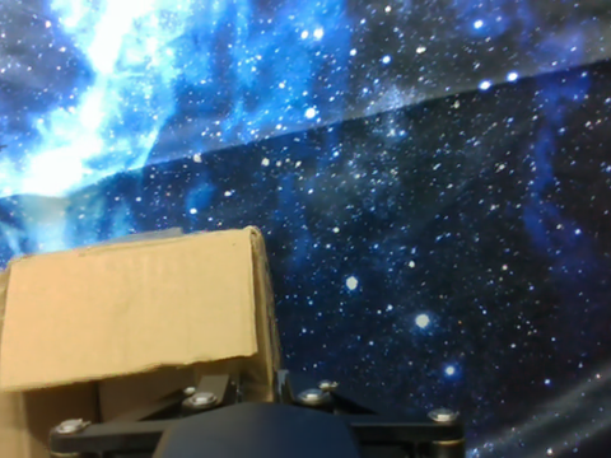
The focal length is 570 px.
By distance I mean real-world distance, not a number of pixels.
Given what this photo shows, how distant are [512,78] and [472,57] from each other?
0.091 feet

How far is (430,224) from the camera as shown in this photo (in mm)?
385

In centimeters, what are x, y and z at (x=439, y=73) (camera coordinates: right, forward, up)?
(8.4, 37.8, 9.9)

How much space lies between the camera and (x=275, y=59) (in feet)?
1.235

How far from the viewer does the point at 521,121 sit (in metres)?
0.381

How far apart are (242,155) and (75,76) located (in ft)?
0.394

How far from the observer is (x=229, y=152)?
378mm

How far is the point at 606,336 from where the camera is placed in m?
0.391

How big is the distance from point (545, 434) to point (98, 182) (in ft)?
1.085

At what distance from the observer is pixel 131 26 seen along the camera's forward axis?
374 millimetres

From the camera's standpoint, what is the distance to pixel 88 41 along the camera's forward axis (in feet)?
1.228

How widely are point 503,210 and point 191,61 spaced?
22.1 cm

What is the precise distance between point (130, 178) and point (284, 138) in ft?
0.341

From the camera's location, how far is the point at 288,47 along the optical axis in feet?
1.233

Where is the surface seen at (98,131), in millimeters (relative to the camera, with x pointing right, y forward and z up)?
(-135, 378, 64)

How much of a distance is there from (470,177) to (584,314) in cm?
11.4

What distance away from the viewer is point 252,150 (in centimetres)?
37.9

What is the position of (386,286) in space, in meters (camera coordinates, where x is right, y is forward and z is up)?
(0.052, 0.387, -0.037)
